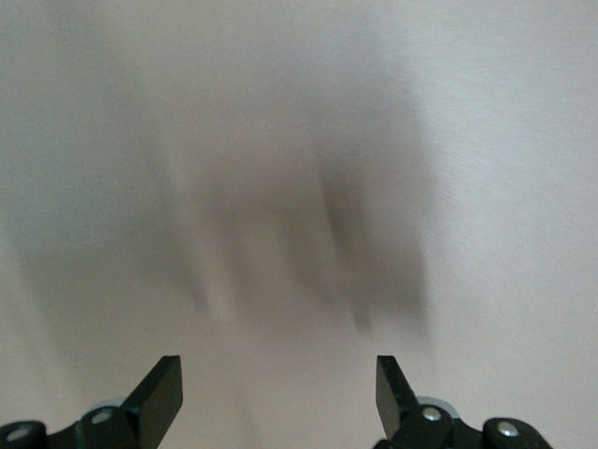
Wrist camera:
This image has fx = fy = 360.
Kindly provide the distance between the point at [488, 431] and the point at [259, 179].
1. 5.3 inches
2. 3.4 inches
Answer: 1
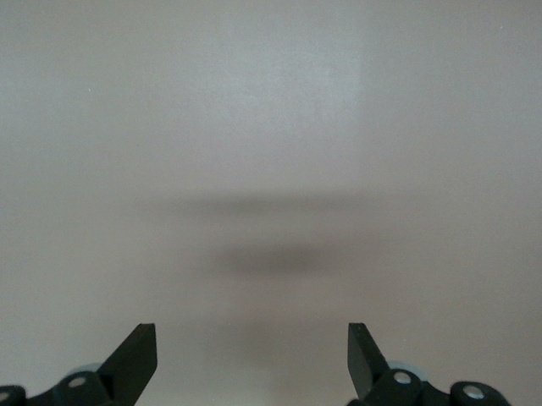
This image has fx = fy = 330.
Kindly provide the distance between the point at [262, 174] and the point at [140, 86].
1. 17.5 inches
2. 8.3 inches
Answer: 2
